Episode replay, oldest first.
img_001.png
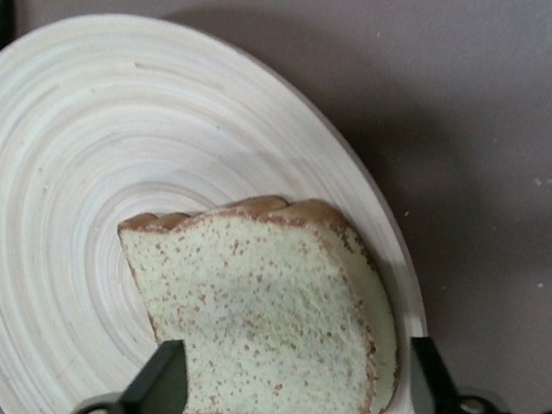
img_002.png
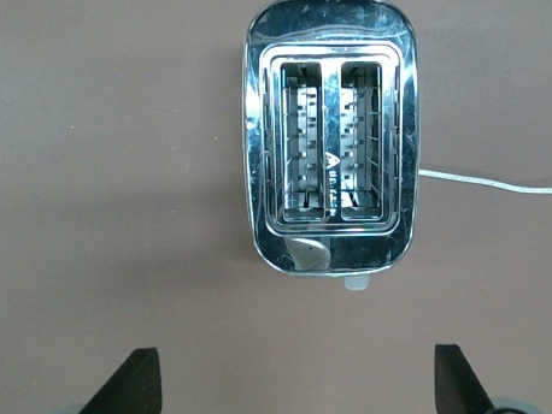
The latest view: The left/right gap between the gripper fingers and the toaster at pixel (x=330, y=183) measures 16 millimeters right.
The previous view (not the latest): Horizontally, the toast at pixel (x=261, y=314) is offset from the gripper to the left.
